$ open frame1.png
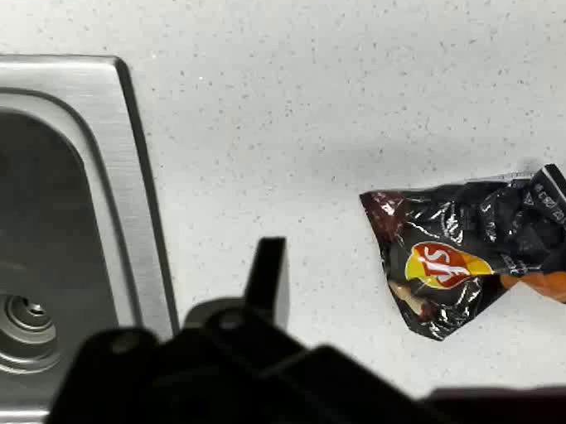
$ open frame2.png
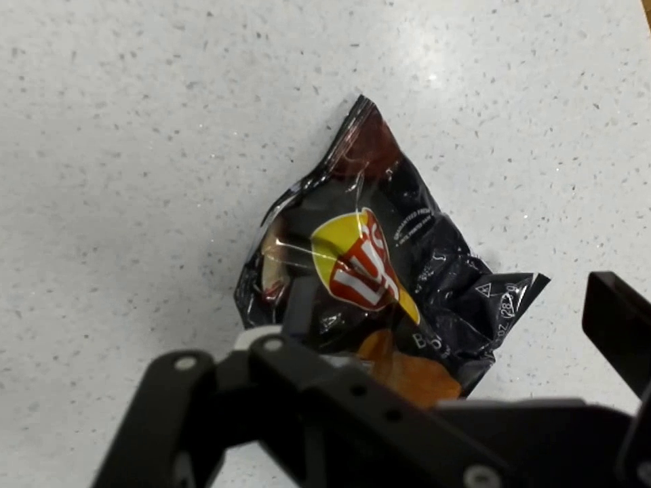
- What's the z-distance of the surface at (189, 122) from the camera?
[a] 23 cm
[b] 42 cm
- [a]
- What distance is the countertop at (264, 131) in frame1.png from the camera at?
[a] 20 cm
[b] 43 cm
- [b]
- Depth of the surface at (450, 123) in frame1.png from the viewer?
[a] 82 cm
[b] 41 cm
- [b]
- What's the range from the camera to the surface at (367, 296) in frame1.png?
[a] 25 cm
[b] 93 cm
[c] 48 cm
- [c]
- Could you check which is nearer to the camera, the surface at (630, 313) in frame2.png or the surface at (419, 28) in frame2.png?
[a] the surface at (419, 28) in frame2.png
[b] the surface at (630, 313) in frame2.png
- [b]
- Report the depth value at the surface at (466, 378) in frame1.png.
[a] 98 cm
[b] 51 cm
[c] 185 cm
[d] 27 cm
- [b]
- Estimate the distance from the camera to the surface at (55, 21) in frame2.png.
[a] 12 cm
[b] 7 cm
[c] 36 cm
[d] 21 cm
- [d]
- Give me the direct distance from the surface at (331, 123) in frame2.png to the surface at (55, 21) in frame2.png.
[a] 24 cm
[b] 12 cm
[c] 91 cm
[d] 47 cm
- [b]
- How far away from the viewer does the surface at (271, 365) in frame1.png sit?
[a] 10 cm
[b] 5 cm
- [a]
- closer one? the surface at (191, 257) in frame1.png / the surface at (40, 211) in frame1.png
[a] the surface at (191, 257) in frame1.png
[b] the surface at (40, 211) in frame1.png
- [a]
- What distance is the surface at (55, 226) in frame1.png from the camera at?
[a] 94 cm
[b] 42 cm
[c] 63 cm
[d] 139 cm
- [c]
